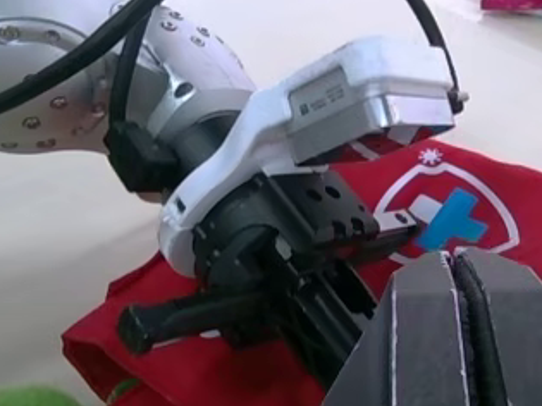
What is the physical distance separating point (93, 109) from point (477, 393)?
0.756ft

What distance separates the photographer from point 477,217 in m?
0.28

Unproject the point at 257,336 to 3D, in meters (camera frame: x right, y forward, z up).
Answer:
(-0.004, 0.236, -0.046)

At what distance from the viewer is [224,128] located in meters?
0.25

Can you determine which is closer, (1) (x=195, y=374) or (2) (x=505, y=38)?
(1) (x=195, y=374)

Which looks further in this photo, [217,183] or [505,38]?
[505,38]

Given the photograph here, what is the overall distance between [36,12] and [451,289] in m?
0.21

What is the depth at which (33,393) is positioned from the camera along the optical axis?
0.851 feet

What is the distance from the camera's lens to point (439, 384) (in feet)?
0.20

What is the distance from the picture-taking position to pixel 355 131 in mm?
201

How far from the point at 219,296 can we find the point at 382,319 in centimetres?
14.7

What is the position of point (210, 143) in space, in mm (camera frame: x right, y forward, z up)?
(-20, 246, 21)

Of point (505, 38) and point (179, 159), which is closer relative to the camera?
point (179, 159)

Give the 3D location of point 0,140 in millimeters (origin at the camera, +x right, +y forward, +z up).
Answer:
(-97, 264, 23)

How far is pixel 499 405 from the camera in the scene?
6.0 centimetres

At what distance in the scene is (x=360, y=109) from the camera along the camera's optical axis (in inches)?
7.79

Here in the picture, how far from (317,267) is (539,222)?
11.2 cm

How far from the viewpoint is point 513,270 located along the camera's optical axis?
7.9 centimetres

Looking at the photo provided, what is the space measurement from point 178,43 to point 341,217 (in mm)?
94

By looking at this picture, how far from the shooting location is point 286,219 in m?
0.22

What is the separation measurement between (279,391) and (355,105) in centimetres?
10.4
